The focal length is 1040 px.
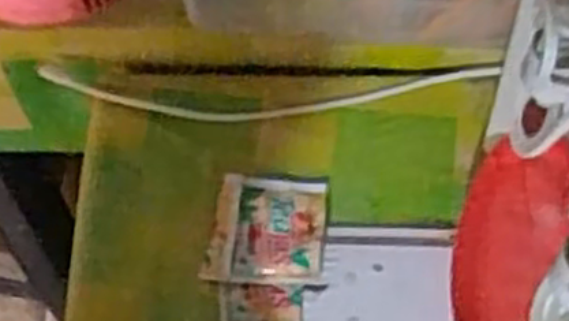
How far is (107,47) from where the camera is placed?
744mm

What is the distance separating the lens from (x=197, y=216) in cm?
68.9

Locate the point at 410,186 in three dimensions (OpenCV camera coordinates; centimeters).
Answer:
(8.4, 1.8, 70.7)

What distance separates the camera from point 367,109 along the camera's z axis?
734mm

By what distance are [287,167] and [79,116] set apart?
20.1 centimetres

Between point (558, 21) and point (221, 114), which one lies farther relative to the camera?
point (221, 114)

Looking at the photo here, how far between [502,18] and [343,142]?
0.13 metres

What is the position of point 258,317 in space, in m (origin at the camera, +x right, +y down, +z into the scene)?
(-0.017, 0.099, 0.659)

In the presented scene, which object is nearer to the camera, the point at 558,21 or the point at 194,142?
the point at 558,21

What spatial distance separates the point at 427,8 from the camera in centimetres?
67.8

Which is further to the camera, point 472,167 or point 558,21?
point 472,167

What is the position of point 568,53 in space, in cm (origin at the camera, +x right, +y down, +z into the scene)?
(12.2, -4.6, 45.9)

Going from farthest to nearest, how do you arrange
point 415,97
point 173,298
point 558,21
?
point 415,97, point 173,298, point 558,21

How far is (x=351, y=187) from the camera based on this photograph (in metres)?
0.71

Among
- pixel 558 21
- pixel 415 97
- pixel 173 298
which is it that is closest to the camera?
pixel 558 21

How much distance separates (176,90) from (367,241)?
172mm

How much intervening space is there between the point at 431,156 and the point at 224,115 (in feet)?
0.48

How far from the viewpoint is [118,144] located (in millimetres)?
711

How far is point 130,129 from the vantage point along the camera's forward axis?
2.349 feet

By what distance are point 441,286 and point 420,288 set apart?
0.044 feet

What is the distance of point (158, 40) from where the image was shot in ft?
2.42

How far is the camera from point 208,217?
0.69m

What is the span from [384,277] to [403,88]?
14.5 cm
